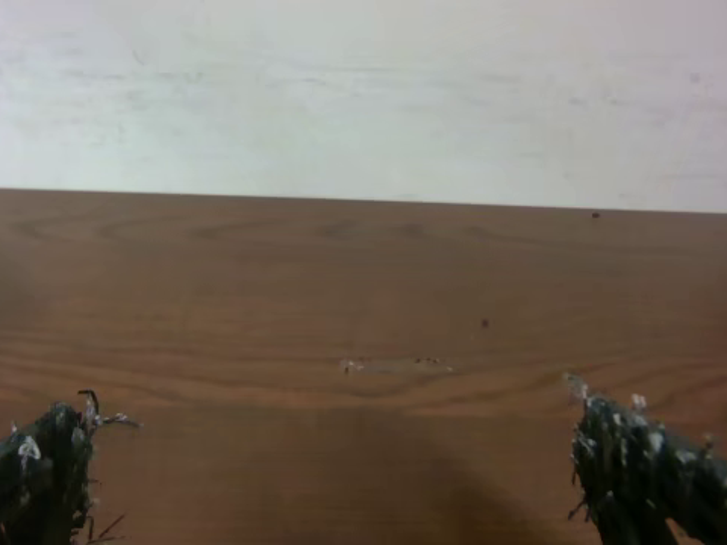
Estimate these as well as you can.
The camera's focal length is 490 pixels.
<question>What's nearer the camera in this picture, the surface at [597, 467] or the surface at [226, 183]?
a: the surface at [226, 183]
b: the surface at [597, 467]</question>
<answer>b: the surface at [597, 467]</answer>
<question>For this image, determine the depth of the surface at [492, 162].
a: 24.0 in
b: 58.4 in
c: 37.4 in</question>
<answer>a: 24.0 in</answer>
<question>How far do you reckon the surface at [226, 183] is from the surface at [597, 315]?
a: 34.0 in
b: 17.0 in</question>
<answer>b: 17.0 in</answer>
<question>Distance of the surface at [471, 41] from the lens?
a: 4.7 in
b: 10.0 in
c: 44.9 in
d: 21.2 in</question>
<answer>d: 21.2 in</answer>
